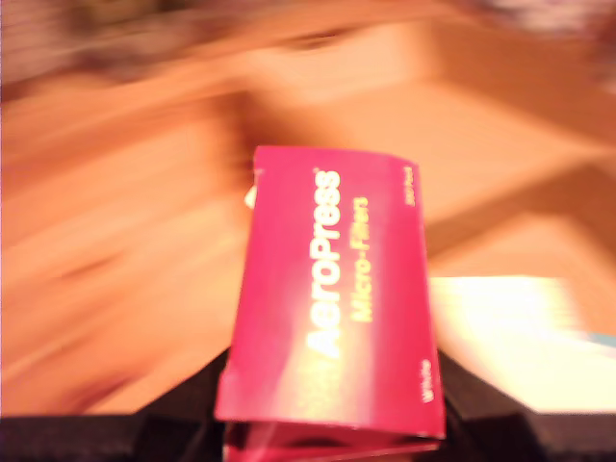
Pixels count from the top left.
Looking at the point at [415, 96] and the point at [269, 343], the camera sits closer to the point at [269, 343].
The image puts the point at [164, 127] at a depth of 0.443 m.
Along the optical axis, the point at [85, 197] is offset behind the point at [422, 375] by 0.304 m.
The point at [403, 346] appears at a camera distance of 0.073 m.
From the look of it, the point at [379, 396] is 0.068 m from the camera.
